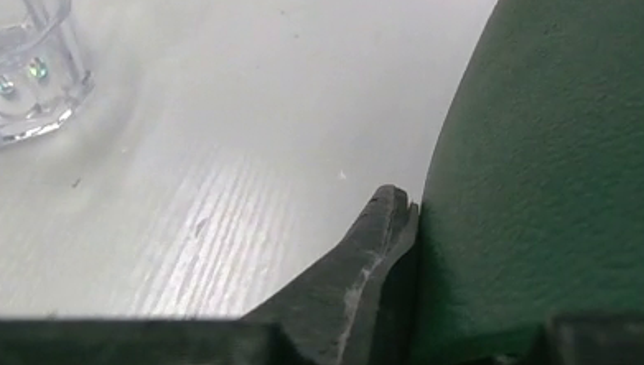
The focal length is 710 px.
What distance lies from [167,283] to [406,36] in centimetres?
16.0

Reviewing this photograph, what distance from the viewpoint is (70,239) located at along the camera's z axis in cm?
30.5

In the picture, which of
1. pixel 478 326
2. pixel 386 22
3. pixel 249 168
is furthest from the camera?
pixel 386 22

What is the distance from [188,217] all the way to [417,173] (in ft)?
0.320

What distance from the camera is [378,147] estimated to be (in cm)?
31.8

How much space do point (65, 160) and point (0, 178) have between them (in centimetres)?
2.5

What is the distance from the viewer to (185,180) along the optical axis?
31.6 cm

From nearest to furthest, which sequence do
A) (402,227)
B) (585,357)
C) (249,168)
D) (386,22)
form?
(585,357) → (402,227) → (249,168) → (386,22)

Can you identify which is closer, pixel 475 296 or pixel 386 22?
pixel 475 296

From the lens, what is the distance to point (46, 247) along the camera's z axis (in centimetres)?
30.4

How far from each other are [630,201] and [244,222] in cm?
23.0

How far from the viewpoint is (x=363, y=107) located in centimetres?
32.9

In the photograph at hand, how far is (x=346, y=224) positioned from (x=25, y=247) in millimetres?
127

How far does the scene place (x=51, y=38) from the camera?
29.4cm

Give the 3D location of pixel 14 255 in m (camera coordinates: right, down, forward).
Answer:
(-0.119, 0.028, 0.303)

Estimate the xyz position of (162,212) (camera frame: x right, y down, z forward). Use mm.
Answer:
(-64, 12, 309)

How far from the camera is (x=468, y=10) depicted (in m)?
0.356

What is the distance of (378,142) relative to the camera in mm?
320

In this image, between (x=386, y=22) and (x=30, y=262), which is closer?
(x=30, y=262)

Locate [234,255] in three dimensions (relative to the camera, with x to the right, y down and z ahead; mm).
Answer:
(-33, 29, 297)

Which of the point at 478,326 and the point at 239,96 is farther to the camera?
the point at 239,96

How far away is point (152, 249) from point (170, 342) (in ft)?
0.893

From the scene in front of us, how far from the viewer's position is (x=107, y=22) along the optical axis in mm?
360
